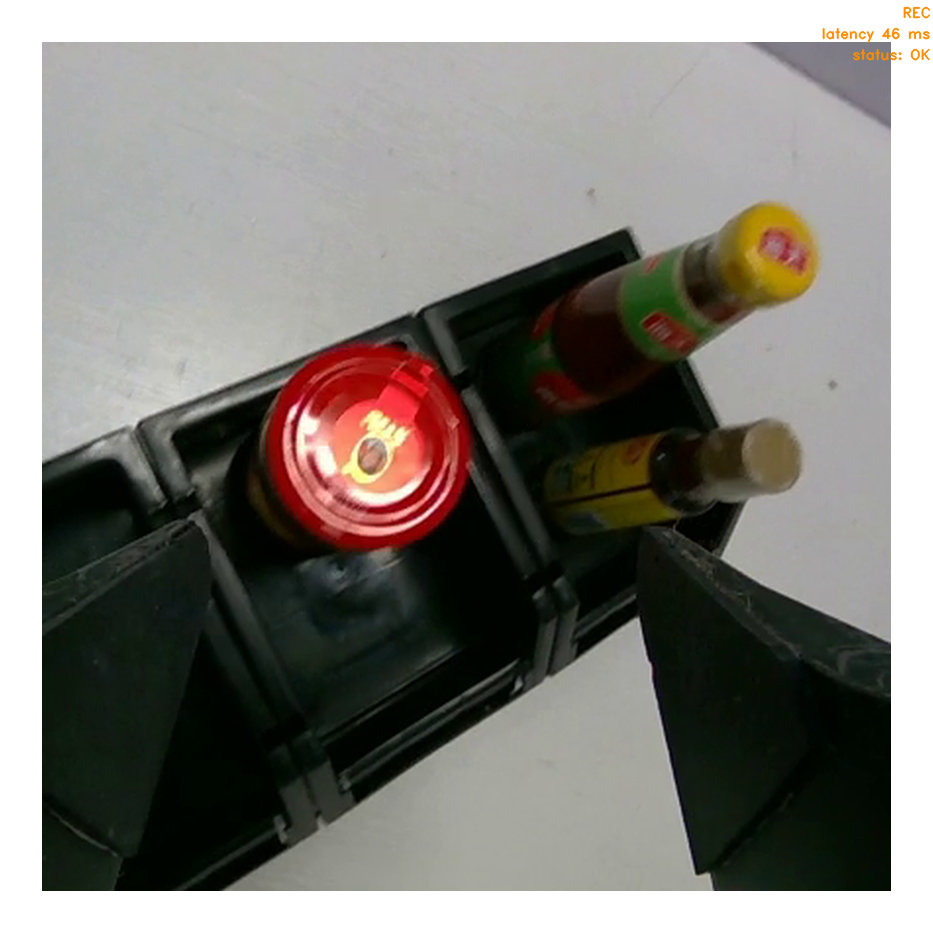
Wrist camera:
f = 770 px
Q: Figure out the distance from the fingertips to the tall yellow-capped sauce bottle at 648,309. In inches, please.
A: ~6.7 inches.
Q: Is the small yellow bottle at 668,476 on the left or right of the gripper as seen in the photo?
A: Right.
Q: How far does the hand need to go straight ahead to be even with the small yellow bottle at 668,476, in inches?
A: ~4.4 inches.
